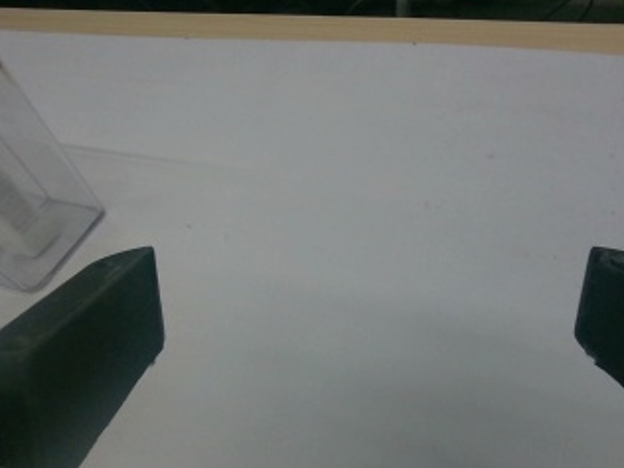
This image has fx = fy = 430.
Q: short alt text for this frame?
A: Open gripper over a mostly bare white tabletop
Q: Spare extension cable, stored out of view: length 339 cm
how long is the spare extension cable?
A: The spare extension cable is 339 cm long.
Q: what is distance of the box located at [16, 235] to the camera
No need to be exact.
A: 20 cm
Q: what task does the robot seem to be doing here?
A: Unclear, nothing is being gripped
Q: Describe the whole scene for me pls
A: A wrist camera looks across a white table with a light wood-coloured edge at the far side. Dark gripper fingers show at the lower left and right with nothing between them, and a clear plastic container with something pale inside is cut off at the left. Beyond the table edge it's dark.
Q: Find the depth of the surface at [615, 111]. No need to be exact.
A: 24 cm
